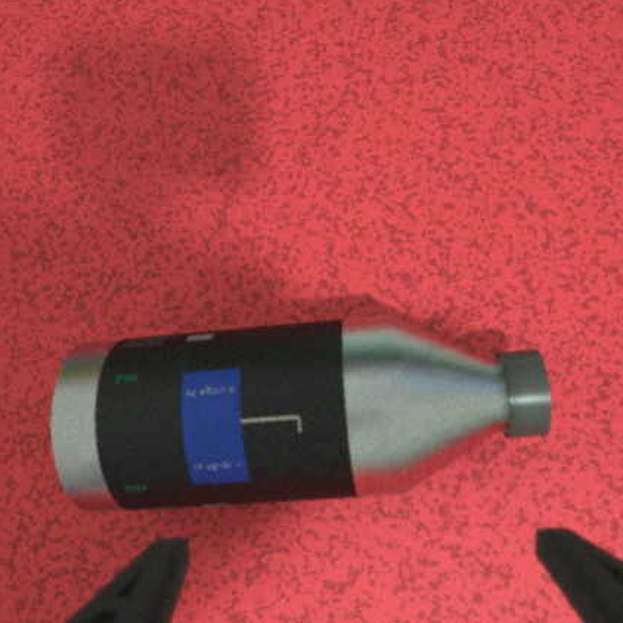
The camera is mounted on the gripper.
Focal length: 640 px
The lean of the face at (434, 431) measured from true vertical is 44°.
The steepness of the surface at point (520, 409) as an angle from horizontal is 34°.
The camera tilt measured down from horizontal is 67°.
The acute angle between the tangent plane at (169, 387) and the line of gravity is 83°.
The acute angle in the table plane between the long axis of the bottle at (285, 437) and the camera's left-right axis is 3°.
